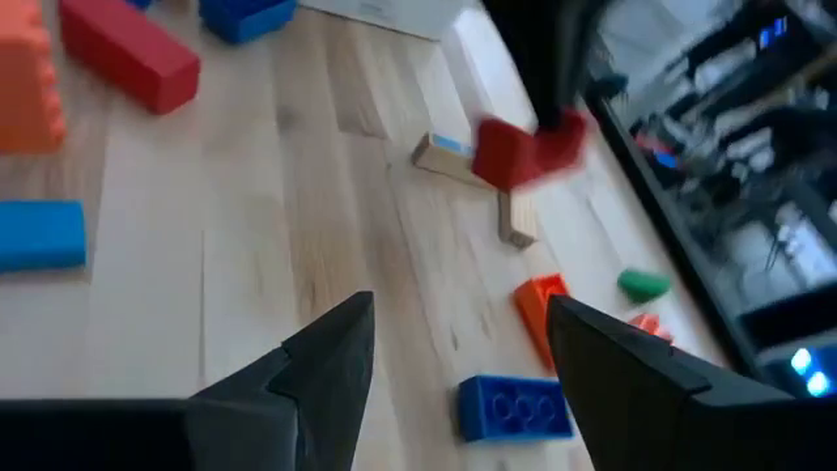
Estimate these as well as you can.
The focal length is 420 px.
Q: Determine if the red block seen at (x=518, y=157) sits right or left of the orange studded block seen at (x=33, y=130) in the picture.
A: right
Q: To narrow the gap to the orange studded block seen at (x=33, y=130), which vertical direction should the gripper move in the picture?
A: up
